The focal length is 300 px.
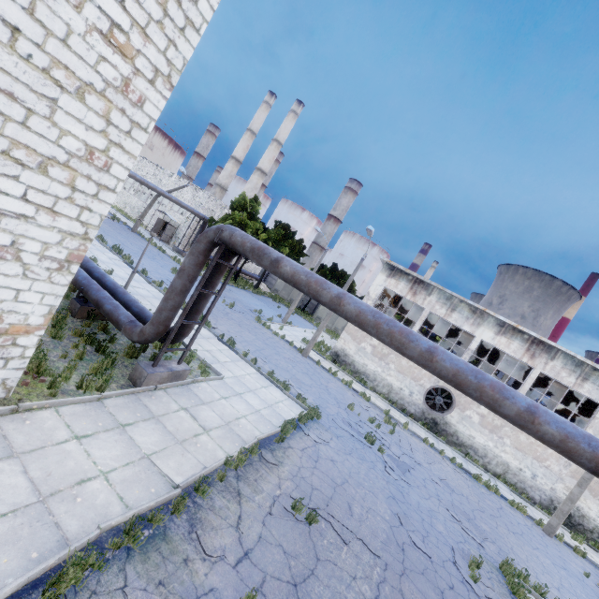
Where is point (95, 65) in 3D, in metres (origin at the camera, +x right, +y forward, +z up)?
(-3.10, 4.57, 3.57)

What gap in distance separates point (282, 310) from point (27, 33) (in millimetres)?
35443

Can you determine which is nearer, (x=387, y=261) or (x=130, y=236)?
(x=387, y=261)

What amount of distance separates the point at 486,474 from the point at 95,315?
25116 millimetres

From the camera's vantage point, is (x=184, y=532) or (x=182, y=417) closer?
(x=184, y=532)

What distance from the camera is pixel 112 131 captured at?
518 cm

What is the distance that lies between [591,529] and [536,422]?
23235 millimetres

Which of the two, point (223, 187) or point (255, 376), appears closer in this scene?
point (255, 376)

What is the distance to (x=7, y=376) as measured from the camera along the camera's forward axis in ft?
19.2

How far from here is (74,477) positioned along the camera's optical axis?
17.6ft

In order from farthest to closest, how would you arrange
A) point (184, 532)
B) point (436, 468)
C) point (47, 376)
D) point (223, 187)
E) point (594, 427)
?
point (223, 187), point (594, 427), point (436, 468), point (47, 376), point (184, 532)

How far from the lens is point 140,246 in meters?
26.9

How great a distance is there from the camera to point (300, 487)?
8.55 m

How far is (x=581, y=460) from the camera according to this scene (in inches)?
196

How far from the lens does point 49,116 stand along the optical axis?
4.45m

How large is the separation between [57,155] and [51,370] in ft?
16.6

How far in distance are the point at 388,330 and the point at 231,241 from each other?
473 centimetres

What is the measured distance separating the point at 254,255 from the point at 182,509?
223 inches

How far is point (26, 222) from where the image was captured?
4.88m

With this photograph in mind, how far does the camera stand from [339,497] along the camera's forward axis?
9.09m

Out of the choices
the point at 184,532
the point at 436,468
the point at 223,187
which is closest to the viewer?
the point at 184,532

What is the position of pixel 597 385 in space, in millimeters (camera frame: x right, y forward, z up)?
(19595, 19688, -5629)

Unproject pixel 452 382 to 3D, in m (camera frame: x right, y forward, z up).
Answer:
(2.98, 5.84, -1.62)
